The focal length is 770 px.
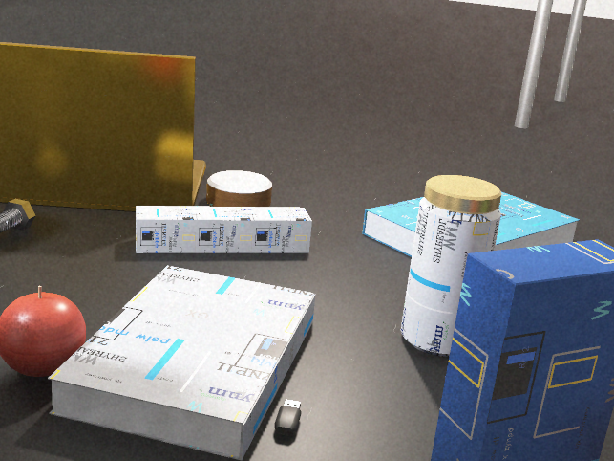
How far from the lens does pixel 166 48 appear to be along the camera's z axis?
7.207ft

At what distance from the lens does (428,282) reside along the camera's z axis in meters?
0.667

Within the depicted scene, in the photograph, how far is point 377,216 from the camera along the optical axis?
0.934 meters

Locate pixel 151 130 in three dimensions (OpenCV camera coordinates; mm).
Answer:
(-183, -117, 901)

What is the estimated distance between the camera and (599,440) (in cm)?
47.8

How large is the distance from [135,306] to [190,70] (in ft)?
1.057

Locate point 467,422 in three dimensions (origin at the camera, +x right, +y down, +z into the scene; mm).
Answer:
(92, 110, 445)

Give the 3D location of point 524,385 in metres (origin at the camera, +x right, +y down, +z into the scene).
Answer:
(0.120, 0.086, 0.430)

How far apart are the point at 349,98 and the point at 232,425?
4.235ft

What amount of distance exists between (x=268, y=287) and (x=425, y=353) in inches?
6.08

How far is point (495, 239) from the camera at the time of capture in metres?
0.662

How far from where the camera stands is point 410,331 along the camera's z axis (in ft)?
2.277

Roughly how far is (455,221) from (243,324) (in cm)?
19.7

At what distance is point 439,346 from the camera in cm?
68.1

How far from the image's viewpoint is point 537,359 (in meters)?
0.426

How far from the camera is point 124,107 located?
887mm
